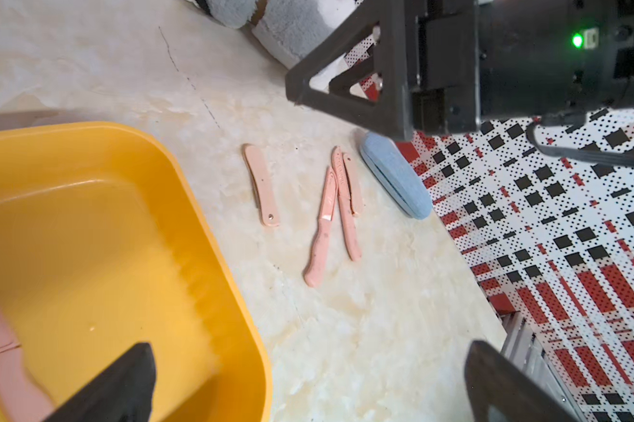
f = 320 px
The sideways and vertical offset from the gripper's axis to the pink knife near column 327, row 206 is 2.8 centimetres to the right and 13.8 centimetres down.
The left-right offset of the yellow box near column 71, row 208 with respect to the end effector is 18.9 centimetres to the left.
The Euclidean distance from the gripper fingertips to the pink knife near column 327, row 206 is 33.3 centimetres.
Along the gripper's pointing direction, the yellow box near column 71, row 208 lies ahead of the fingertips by 15.9 centimetres.
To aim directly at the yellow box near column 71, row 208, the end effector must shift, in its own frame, down.
